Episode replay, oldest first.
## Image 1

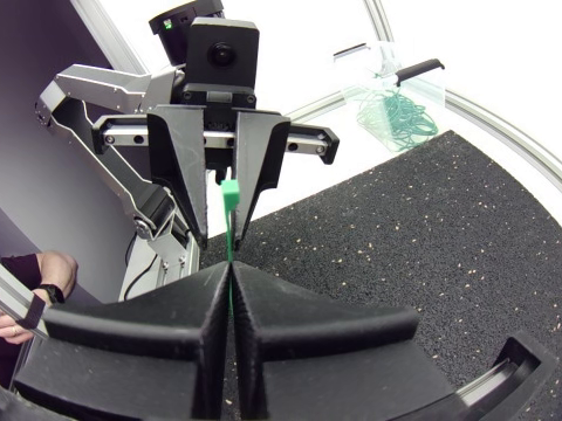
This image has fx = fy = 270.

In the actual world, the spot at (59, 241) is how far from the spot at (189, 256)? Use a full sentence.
Measured point to point, the spot at (59, 241) and the spot at (189, 256) are 1220 mm apart.
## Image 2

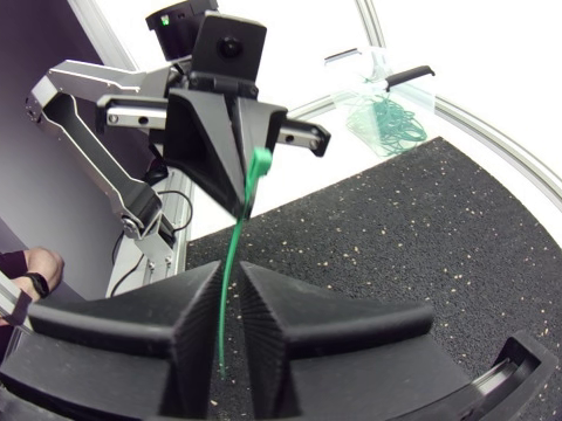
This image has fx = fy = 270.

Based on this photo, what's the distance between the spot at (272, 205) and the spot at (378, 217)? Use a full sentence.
In the real scene, the spot at (272, 205) and the spot at (378, 217) are separated by 215 mm, point to point.
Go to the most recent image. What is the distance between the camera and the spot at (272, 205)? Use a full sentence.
From the lens, the spot at (272, 205) is about 532 mm away.
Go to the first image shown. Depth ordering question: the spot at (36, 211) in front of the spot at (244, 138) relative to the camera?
Nope
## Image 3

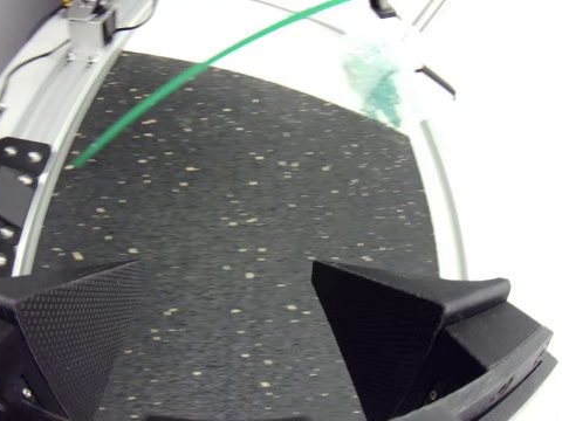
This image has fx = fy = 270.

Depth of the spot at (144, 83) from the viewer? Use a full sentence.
Seen from the camera, the spot at (144, 83) lies at a depth of 311 mm.
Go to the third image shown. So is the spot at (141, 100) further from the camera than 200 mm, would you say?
Yep
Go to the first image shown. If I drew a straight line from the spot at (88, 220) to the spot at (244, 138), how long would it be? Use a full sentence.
The distance from the spot at (88, 220) to the spot at (244, 138) is 1755 mm.
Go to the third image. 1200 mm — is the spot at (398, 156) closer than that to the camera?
Yep
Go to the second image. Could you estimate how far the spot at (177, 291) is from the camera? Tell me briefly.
The spot at (177, 291) sits 59 mm from the camera.
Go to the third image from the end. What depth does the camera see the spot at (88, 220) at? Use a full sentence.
The camera sees the spot at (88, 220) at a depth of 1392 mm.
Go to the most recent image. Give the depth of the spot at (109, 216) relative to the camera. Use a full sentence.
The distance between the lens and the spot at (109, 216) is 235 mm.
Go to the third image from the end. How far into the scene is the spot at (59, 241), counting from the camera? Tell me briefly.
The spot at (59, 241) sits 1091 mm from the camera.
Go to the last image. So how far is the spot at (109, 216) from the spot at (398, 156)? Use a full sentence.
The actual distance between the spot at (109, 216) and the spot at (398, 156) is close to 488 mm.
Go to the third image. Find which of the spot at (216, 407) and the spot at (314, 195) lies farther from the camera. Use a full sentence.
When the spot at (216, 407) and the spot at (314, 195) are compared by camera distance, the farther is the spot at (314, 195).
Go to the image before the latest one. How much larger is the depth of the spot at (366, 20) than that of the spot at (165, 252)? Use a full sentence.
How much farther the spot at (366, 20) is than the spot at (165, 252) from the camera: 168 mm.
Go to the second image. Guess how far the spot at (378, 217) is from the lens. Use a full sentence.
The spot at (378, 217) has a depth from the camera of 409 mm.
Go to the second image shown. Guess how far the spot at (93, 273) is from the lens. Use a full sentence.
The distance between the lens and the spot at (93, 273) is 1339 mm.
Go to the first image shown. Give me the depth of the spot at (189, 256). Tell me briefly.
The spot at (189, 256) is at a depth of 469 mm.
